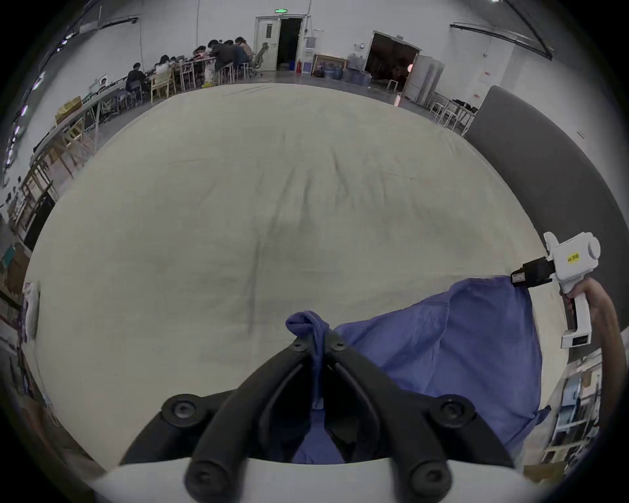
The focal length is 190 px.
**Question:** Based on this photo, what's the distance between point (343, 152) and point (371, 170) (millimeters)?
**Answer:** 75 mm

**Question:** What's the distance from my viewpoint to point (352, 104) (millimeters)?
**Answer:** 626 mm

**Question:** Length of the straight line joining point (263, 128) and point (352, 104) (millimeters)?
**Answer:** 499 mm

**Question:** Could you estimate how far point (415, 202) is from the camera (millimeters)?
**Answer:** 311 mm

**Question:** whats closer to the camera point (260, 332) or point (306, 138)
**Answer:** point (260, 332)

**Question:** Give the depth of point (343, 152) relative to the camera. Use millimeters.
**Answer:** 360 mm

